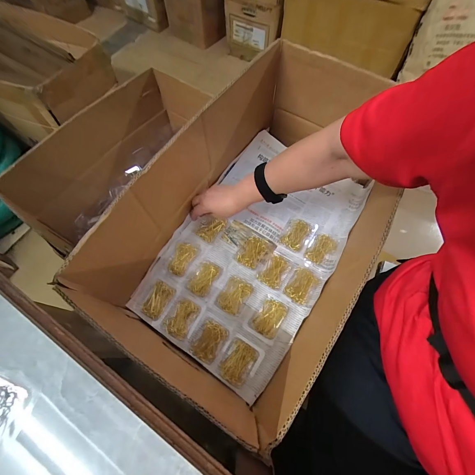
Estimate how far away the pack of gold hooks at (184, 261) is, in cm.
56.4
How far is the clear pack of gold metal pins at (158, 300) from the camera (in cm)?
52.2
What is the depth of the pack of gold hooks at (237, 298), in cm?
52.9
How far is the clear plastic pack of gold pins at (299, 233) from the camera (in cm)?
58.6
